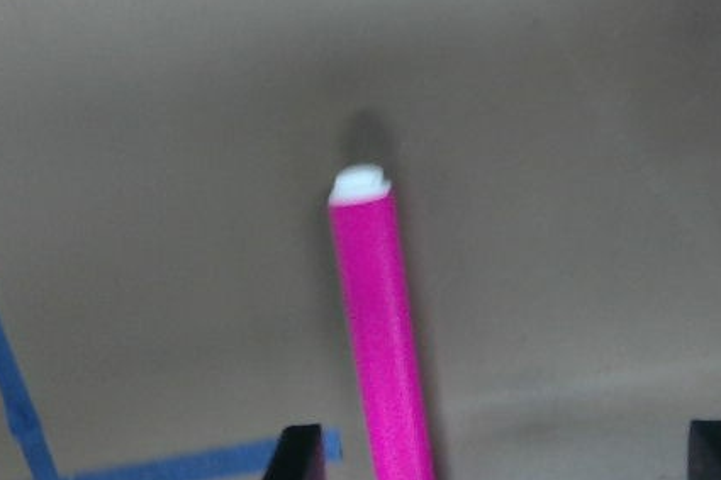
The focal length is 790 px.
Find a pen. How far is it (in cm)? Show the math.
Location: (384, 358)
Edge pixels: (356, 377), (418, 368)
Size in pixels = sqrt((418 - 356)**2 + (377 - 368)**2) = 63 px
Physical size ~ 1.8 cm
Distance from the camera = focal length * physical size / size in pixels = 790 * 1.8 / 63 = 22.6 cm
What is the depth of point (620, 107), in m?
0.196
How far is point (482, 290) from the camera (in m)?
0.216
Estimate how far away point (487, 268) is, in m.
0.214
